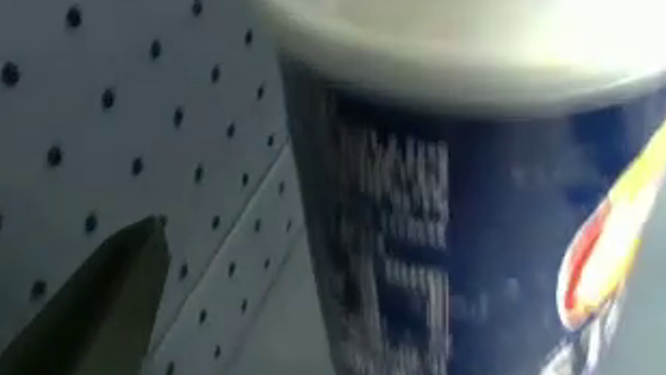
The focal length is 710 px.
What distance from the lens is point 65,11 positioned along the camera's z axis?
0.208m

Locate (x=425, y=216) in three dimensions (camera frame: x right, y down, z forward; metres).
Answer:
(0.014, 0.005, 0.106)

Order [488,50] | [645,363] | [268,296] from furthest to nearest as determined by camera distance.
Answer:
[268,296]
[645,363]
[488,50]

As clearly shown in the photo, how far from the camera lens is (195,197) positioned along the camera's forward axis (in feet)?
0.908

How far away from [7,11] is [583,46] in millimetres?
153

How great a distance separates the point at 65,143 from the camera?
0.212 m

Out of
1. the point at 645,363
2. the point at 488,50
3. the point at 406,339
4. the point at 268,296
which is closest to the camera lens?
the point at 488,50

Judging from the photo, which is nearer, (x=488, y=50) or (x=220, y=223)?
(x=488, y=50)

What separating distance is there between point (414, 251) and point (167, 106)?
163 mm

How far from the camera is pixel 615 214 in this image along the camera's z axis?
110 mm

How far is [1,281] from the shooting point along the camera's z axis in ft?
0.634

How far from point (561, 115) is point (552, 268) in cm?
3.1

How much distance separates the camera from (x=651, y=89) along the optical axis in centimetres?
9.4

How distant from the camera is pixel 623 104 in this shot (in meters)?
0.093

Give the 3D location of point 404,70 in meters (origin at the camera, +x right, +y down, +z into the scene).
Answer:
(0.009, -0.014, 0.090)

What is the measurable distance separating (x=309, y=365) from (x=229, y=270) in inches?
2.10

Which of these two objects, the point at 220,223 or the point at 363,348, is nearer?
the point at 363,348

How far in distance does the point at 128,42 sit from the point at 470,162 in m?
0.165

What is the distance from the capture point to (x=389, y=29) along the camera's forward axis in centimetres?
9.1

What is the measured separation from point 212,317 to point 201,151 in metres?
0.069

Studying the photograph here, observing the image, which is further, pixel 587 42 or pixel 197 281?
pixel 197 281

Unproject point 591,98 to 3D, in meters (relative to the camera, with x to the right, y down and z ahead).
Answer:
(0.033, -0.011, 0.090)

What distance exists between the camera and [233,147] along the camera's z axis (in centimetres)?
30.0
